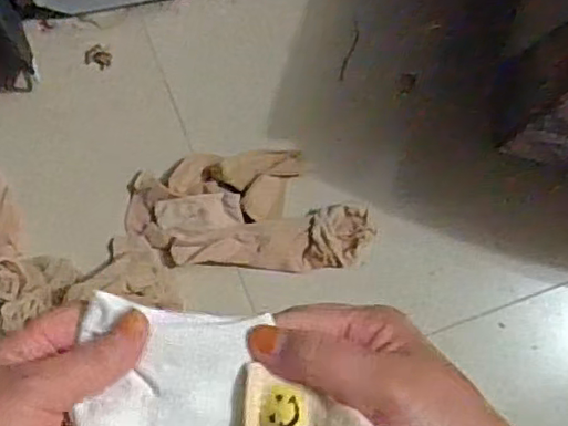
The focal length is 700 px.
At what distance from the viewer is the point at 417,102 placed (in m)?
0.553

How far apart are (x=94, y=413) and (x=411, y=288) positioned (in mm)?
322

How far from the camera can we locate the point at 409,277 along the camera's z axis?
54.7 cm

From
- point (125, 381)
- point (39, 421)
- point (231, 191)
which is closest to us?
point (39, 421)

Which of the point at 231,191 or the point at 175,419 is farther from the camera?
the point at 231,191

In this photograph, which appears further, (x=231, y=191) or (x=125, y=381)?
(x=231, y=191)

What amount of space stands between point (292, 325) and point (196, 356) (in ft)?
0.139

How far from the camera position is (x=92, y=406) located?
274mm

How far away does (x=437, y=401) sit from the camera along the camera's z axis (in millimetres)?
274

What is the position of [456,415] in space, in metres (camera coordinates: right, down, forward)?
(0.065, 0.077, 0.272)

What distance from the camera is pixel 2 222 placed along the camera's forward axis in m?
0.519

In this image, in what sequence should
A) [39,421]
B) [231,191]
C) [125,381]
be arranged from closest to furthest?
[39,421]
[125,381]
[231,191]

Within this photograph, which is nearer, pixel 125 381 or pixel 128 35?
pixel 125 381

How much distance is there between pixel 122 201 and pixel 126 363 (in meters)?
0.276

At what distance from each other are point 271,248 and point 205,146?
3.78 inches

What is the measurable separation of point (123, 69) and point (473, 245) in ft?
0.992

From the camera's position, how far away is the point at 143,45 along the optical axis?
566 millimetres

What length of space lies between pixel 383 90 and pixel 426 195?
88 millimetres

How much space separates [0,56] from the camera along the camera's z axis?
54.1 centimetres

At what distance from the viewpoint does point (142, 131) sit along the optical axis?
1.813 ft

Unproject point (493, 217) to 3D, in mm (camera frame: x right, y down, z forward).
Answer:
(155, 4, 554)

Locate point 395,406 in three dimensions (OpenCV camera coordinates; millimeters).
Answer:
(42, 75, 274)

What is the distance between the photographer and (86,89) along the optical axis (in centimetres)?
55.6
